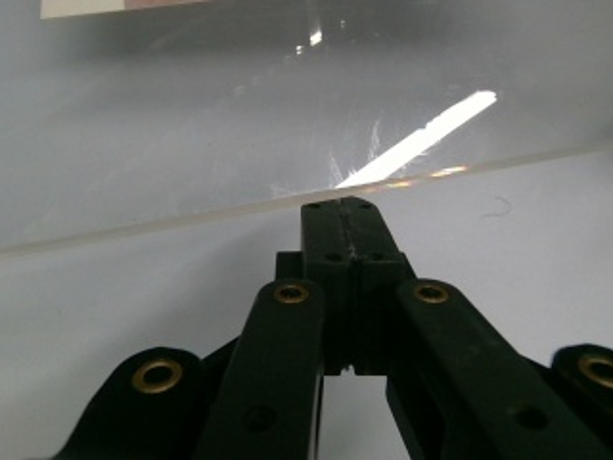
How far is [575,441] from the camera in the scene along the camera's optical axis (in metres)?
0.046

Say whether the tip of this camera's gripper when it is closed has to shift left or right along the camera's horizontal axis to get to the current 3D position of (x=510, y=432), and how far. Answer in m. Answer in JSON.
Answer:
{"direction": "right", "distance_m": 0.018}

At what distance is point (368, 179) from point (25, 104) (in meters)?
0.115

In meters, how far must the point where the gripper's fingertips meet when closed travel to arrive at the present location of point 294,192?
0.034

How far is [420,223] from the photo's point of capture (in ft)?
0.477

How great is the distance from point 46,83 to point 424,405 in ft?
0.482

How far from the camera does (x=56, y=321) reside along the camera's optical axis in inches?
4.20

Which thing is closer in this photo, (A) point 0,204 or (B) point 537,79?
(A) point 0,204

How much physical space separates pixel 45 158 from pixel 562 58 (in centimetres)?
23.7

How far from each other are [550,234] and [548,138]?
0.051 meters

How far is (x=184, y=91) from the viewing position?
0.148m

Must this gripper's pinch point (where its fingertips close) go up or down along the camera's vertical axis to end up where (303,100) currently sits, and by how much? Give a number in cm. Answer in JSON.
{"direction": "up", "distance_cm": 4.5}

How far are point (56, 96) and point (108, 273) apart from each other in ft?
0.213

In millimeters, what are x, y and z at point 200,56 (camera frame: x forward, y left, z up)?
(156, 40, 65)

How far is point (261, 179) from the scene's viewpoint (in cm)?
13.9

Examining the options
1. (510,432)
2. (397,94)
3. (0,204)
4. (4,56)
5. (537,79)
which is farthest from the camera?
(537,79)

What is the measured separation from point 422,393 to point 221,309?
6.6 centimetres

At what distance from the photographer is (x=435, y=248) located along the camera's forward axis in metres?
0.142

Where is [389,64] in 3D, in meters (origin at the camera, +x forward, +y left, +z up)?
(0.179, -0.036, 0.072)

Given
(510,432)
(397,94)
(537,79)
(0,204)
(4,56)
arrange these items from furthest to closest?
(537,79), (397,94), (4,56), (0,204), (510,432)

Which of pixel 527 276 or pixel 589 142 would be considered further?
pixel 589 142

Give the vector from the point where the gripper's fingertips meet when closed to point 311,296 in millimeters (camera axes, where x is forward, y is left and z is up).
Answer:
(-37, 4, -16)

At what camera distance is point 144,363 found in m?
0.060

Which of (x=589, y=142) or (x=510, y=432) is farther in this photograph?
(x=589, y=142)

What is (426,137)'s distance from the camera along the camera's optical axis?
6.50 inches

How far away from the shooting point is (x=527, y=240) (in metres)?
0.153

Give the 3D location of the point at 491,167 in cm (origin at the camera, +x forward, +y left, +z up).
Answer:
(16.6, -7.4, 2.5)
